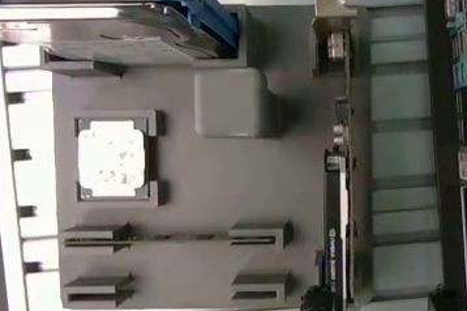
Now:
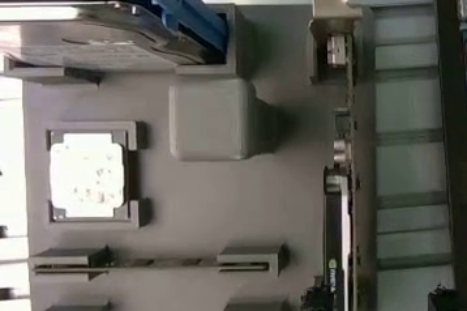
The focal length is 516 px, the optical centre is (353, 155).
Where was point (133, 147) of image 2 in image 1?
[153, 133]
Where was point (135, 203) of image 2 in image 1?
[154, 183]
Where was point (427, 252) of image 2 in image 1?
[418, 230]
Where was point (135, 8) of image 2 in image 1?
[166, 9]
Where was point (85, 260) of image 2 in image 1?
[110, 234]
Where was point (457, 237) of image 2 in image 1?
[444, 214]
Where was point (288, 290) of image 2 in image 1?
[293, 264]
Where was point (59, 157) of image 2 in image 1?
[86, 142]
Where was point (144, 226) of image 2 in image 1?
[162, 205]
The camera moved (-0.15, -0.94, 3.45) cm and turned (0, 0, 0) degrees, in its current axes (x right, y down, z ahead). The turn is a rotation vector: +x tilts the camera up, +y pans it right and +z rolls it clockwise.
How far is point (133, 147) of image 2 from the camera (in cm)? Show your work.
Match in image 1: (153, 133)
Lens distortion: small
Without the rotation = (153, 133) rotated by (0, 0, 0) degrees = (153, 133)
Disparity in x = 153 − 133 = 20 px
Pixels from centre = 153 − 353 = -200 px
Depth = (focal length × move right − pixels from centre × move ahead) ÷ disparity = (516 × (-0.15) − (-200) × 3.45) ÷ 20 = (-77.4 − (-690)) ÷ 20 = 612.6 ÷ 20 = 30.6 cm
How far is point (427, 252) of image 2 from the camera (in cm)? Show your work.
Match in image 1: (418, 230)
Lens distortion: small
Without the rotation = (418, 230) rotated by (0, 0, 0) degrees = (418, 230)
Disparity in y = 230 − 252 = -22 px
Pixels from centre = 230 − 155 = 75 px
Depth = (focal length × move down − pixels from centre × move ahead) ÷ disparity = (516 × (-0.94) − 75 × 3.45) ÷ (-22) = (-485.04 − 258.75) ÷ (-22) = -743.79 ÷ (-22) = 33.8 cm
